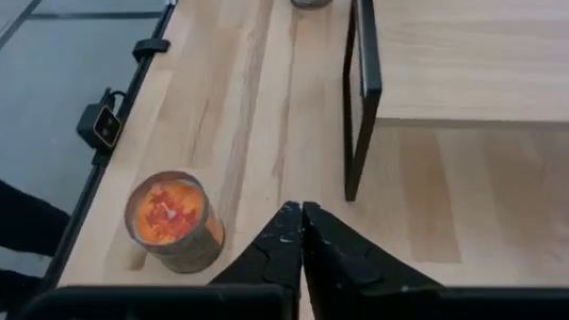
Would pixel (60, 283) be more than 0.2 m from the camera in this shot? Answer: yes
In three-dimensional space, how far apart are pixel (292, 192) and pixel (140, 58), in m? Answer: Around 0.366 m.
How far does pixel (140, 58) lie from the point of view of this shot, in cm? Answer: About 56.9 cm.
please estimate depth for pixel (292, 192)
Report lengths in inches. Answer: Roughly 16.1 in.
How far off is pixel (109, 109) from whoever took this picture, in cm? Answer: About 44.1 cm from the camera.
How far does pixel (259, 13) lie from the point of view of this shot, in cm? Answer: That's 60.4 cm.
